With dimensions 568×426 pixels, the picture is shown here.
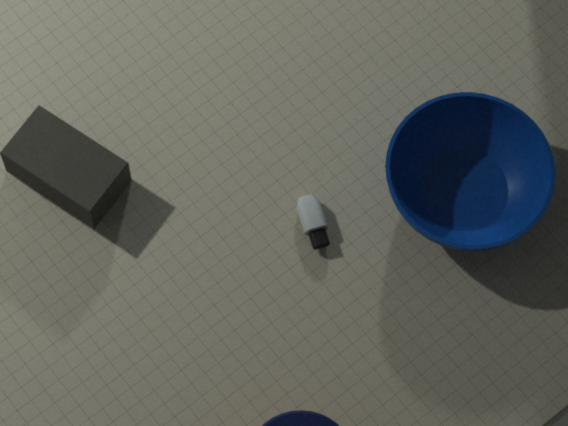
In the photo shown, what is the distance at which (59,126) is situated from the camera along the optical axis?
1.151 m

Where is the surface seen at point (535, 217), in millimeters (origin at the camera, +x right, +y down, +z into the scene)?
(173, 3, 1124)

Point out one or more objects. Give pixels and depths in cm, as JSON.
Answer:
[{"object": "plug", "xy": [313, 220], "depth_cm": 115.1}]

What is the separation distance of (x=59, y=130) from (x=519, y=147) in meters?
0.327

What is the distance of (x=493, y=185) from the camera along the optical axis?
3.849 ft

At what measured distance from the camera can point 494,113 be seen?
1166 millimetres

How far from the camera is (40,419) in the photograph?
110.9cm

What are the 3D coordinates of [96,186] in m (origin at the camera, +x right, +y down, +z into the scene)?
(-0.130, -0.018, 1.135)

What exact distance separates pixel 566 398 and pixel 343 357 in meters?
0.155

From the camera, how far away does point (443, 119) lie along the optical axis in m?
1.172

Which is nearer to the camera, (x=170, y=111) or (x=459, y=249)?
(x=459, y=249)

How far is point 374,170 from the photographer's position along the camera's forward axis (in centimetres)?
118.0

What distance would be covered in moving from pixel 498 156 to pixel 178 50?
0.815ft

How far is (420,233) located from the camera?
112.7 cm

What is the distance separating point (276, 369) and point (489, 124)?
0.235 meters

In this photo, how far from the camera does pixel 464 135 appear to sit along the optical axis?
3.871 feet
